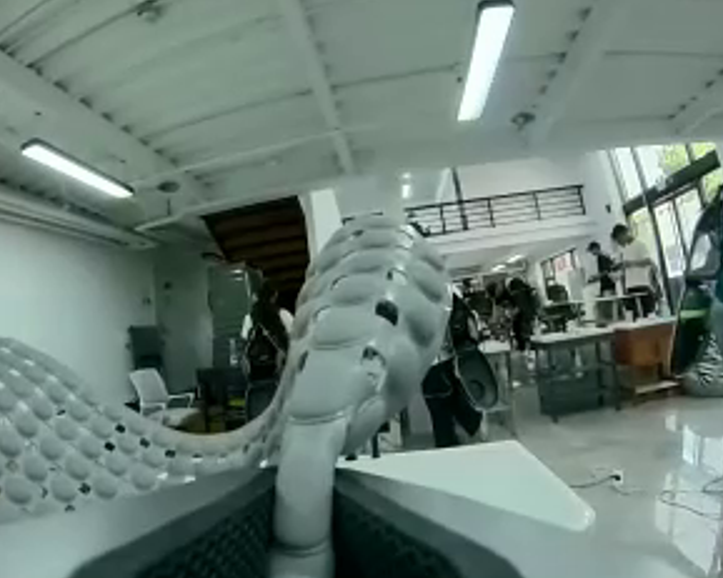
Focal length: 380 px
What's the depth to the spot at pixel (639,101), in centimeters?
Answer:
307.8 centimeters
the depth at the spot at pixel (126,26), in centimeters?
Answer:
152.5 centimeters
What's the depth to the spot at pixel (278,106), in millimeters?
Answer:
2637 millimeters
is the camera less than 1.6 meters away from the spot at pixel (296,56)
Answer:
no
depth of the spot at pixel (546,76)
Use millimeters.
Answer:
2646 millimeters
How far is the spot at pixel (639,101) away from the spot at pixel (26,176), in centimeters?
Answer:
590.2 centimeters
